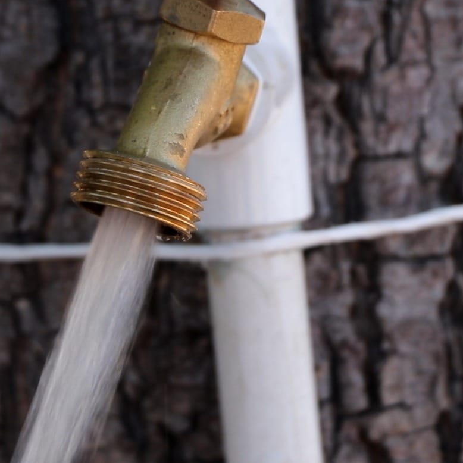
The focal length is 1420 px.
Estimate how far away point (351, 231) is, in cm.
35.7
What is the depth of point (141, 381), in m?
0.375
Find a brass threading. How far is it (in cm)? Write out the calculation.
Pixel: (139, 191)
Edge pixels: (79, 171), (200, 212)
Apparent span = sqrt((200 - 79)**2 + (212 - 171)**2) = 128 px
True span ~ 2.6 cm
Depth = focal length * true span / apparent span = 1420 * 2.6 / 128 = 28.8 cm
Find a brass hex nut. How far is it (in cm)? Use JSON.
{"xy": [212, 12], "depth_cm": 30.0}
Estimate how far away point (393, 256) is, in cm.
36.9
